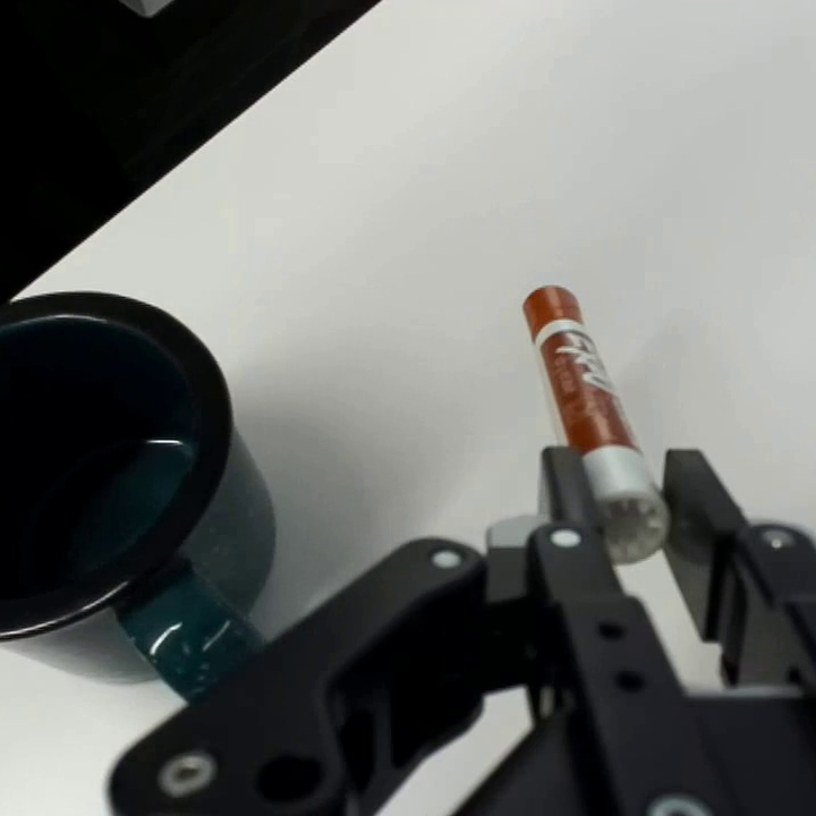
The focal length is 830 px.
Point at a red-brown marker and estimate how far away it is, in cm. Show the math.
Pixel: (585, 390)
Edges: (561, 435), (622, 411)
Span in pixels = sqrt((622 - 561)^2 + (435 - 411)^2) = 66 px
Physical span: about 1.6 cm
Distance from the camera = focal length * physical span / span in pixels = 830 * 1.6 / 66 = 20.1 cm
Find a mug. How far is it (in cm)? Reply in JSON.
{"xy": [237, 528], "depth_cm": 25.2}
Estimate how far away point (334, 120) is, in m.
0.404
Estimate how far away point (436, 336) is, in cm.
35.1
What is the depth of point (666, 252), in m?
0.371
